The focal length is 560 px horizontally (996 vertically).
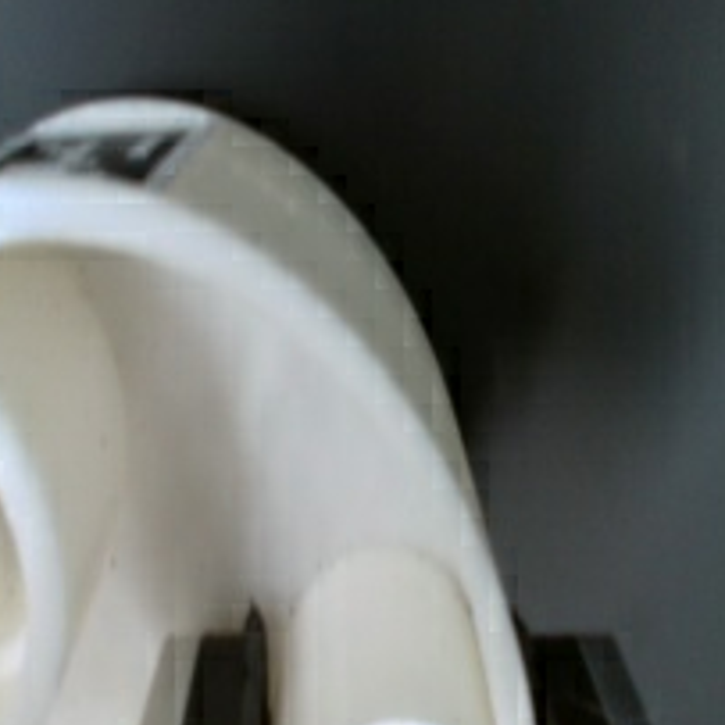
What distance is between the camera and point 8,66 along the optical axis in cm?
8.8

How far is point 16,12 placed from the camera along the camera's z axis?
0.284 ft

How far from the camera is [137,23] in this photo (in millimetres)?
88

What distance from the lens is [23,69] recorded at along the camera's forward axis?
0.290ft
